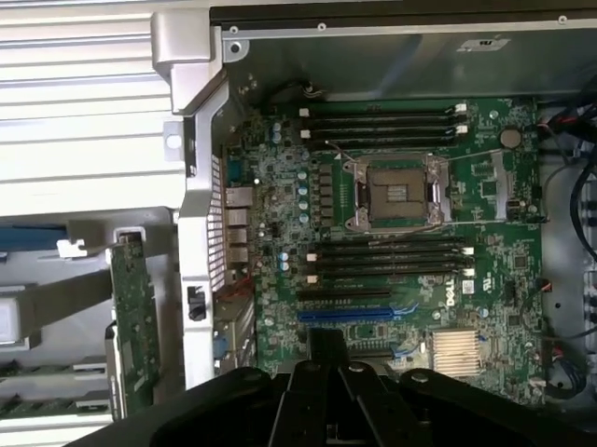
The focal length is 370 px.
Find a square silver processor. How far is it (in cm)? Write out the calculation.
Position in the image: (393, 195)
Edges: (355, 195), (445, 191)
Apparent size = √((445 − 355)² + (195 − 191)²) = 90 px
Physical size ≈ 8.7 cm
Distance = focal length × physical size ÷ apparent size = 370 × 8.7 ÷ 90 = 35.8 cm
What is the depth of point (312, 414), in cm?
8.2
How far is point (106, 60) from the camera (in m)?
0.38
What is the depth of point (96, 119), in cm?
38.0
